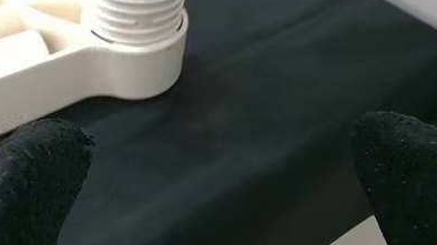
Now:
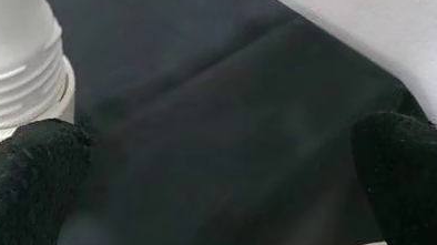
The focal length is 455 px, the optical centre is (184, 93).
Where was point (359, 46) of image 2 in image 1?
[424, 19]
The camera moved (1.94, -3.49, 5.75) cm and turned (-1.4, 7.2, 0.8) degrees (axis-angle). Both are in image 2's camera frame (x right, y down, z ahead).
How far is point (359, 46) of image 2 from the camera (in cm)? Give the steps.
Same point in image 1: (424, 19)
Lens distortion: small
Corrected for the turn = (424, 19) rotated by (1.4, -7.2, -0.8) degrees = (355, 9)
Disparity in y = 9 - 46 = -37 px
Pixels from centre = 9 - 93 = -84 px
Depth = (focal length * move down - pixels from centre * move ahead) / disparity = (455 * (-3.49) - (-84) * 5.75) / (-37) = (-1587.95 - (-483)) / (-37) = -1104.95 / (-37) = 29.9 cm
